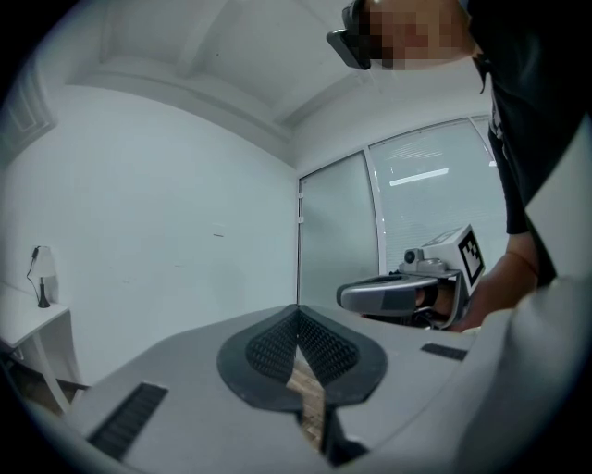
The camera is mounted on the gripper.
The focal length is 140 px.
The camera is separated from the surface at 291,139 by two hundred twenty-three centimetres.
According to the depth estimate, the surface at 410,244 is ninety-three centimetres from the camera.
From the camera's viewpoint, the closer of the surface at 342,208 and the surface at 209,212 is the surface at 209,212.
